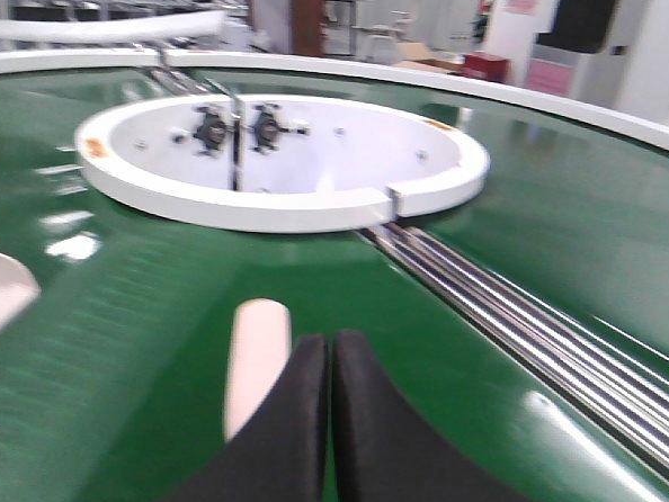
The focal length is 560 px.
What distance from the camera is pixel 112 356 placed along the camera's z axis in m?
0.45

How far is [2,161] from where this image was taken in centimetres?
79.1

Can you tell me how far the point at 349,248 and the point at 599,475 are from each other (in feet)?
1.14

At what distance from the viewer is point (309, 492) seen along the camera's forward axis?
2.62 inches

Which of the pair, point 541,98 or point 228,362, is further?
point 541,98

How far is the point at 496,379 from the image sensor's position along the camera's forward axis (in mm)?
471

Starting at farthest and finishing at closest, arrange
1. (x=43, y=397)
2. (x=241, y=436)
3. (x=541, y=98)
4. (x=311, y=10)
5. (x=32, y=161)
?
(x=311, y=10) → (x=541, y=98) → (x=32, y=161) → (x=43, y=397) → (x=241, y=436)

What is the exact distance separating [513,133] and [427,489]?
1.25m

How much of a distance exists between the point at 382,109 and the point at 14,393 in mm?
896

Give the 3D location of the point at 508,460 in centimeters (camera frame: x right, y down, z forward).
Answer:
(12.0, 14.5, 39.5)

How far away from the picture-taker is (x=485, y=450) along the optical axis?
40.2 centimetres

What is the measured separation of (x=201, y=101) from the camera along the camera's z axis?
1.06 m

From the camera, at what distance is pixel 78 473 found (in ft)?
1.15

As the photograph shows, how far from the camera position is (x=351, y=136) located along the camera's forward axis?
116.0cm

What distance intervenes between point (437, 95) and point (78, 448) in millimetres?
1367

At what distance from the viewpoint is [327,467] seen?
37.6 centimetres

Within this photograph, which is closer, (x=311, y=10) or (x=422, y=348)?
(x=422, y=348)

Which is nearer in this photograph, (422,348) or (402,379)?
(402,379)

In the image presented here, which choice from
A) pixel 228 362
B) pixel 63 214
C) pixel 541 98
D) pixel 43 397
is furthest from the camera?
pixel 541 98

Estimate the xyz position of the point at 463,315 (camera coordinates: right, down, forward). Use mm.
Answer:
(127, 64, 553)

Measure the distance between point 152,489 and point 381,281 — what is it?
1.037 ft

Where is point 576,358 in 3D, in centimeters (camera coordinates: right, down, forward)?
(21.6, 9.6, 50.8)

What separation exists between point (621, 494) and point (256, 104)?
941mm
